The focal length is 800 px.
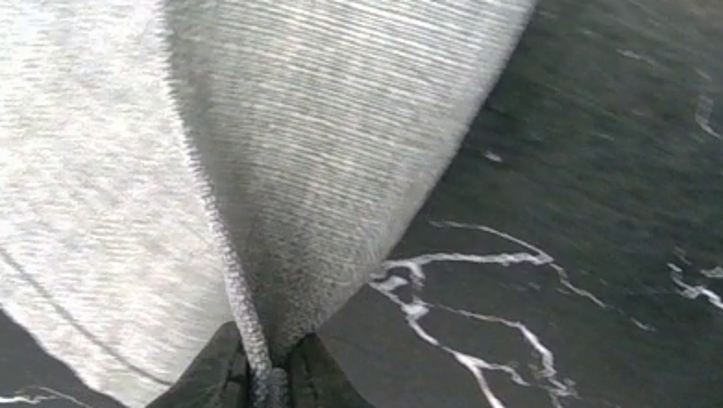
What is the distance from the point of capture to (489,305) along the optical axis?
0.187 meters

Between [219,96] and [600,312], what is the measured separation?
98 mm

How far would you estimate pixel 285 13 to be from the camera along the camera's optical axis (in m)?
0.152

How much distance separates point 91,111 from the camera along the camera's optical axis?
0.163m

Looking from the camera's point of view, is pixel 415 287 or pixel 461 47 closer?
pixel 461 47

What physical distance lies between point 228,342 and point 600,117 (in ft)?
0.290

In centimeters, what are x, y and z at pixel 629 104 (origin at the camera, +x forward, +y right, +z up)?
(16.5, 5.3, 2.0)

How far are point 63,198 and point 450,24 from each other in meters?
0.089

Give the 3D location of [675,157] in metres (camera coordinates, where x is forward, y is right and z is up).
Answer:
(0.169, 0.063, 0.009)

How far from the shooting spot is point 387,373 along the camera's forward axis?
19.8 cm

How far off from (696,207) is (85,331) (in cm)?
13.5

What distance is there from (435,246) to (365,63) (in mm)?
49

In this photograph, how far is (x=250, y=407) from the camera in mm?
127

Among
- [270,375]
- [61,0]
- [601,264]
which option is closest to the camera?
[270,375]

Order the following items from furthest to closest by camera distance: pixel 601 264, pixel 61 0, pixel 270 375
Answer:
pixel 601 264
pixel 61 0
pixel 270 375

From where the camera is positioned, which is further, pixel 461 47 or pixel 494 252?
pixel 494 252

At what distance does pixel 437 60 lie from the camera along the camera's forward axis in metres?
0.156

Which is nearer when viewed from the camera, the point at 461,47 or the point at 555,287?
the point at 461,47

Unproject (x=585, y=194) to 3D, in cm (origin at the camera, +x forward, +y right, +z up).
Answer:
(17.4, 4.7, 0.2)

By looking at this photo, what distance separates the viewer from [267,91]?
15.5 centimetres

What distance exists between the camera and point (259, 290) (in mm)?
149

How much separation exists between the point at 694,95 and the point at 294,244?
3.27 inches

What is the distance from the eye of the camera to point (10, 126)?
16.6 centimetres
